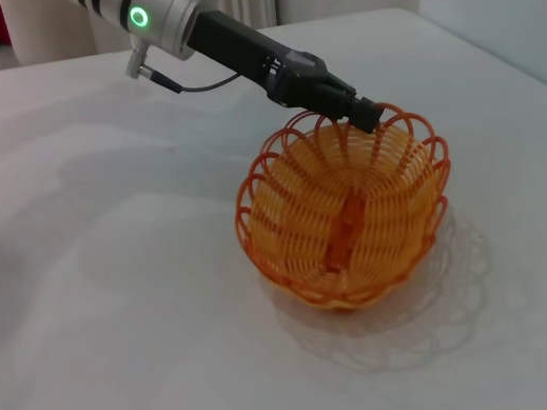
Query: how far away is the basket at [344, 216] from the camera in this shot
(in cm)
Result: about 42 cm
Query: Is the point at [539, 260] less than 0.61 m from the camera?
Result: yes
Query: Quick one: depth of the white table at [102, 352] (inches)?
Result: about 14 in
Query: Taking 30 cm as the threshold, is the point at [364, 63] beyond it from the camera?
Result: yes
